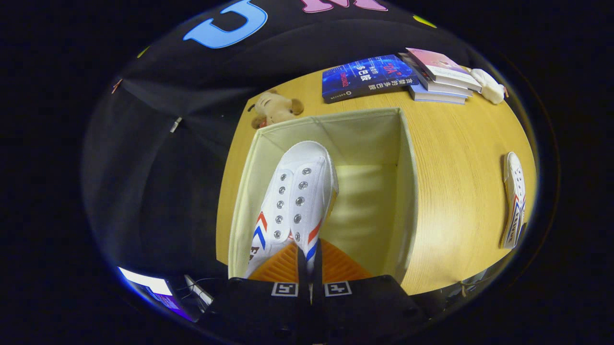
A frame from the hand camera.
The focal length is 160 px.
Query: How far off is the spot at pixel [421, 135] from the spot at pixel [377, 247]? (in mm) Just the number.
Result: 275
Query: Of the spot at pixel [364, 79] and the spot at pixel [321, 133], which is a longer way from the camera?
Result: spot at pixel [364, 79]
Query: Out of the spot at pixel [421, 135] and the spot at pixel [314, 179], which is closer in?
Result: spot at pixel [314, 179]
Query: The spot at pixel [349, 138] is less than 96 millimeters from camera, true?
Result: No.
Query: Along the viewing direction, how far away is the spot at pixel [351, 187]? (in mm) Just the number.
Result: 303
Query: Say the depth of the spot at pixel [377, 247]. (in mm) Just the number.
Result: 233
